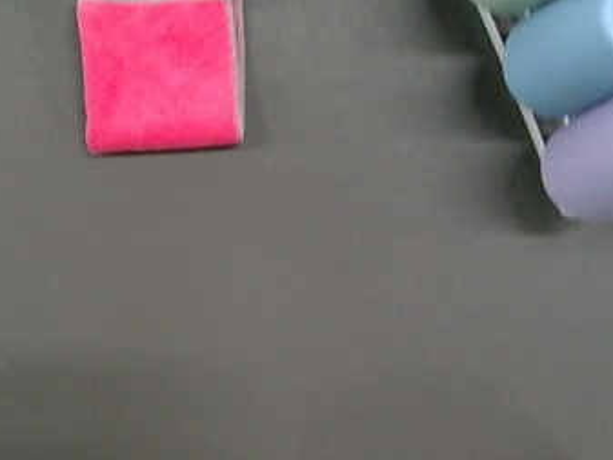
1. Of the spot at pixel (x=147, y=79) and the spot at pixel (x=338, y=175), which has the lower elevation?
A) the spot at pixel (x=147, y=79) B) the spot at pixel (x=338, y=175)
B)
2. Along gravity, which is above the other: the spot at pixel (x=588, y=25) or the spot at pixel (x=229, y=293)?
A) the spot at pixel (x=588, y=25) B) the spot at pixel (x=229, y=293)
A)
